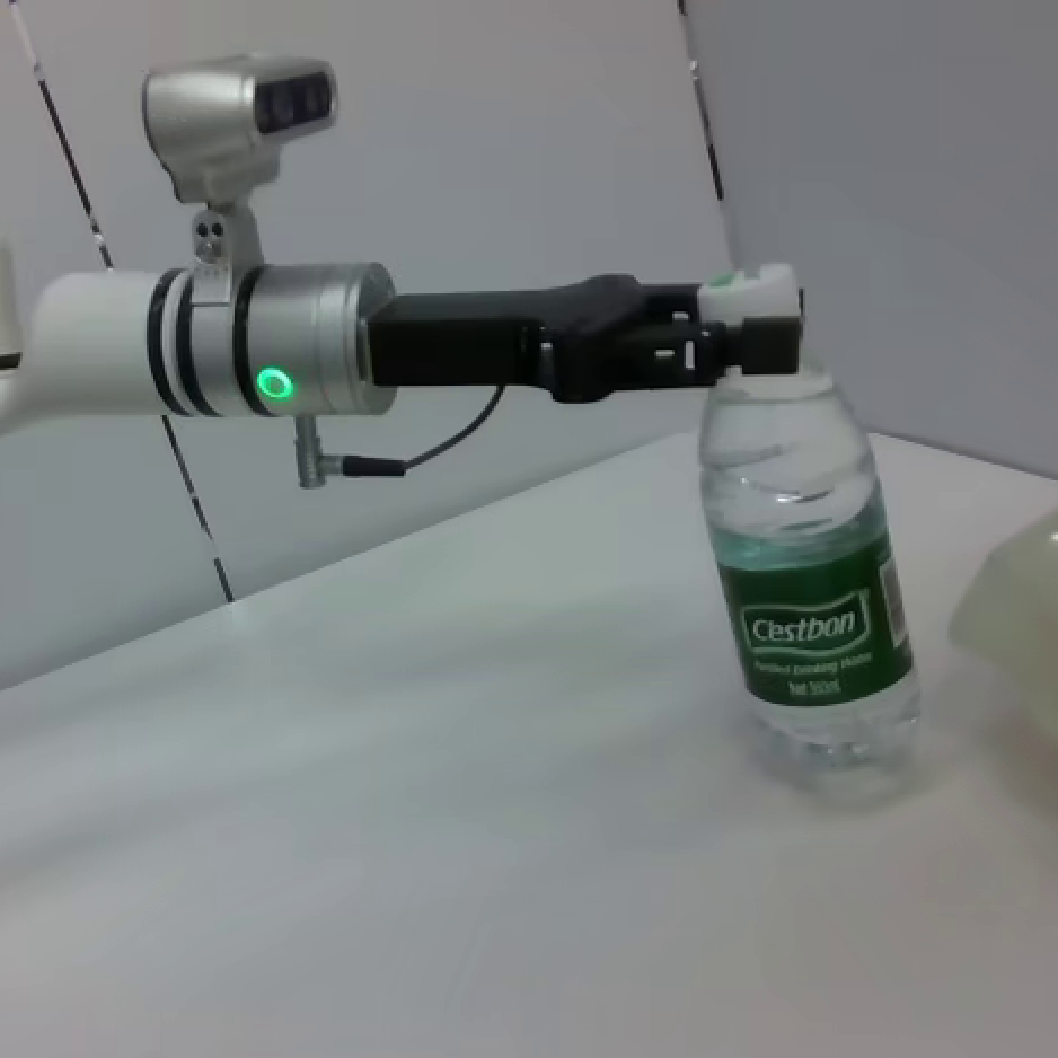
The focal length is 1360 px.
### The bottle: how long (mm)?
154

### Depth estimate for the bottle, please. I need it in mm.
466

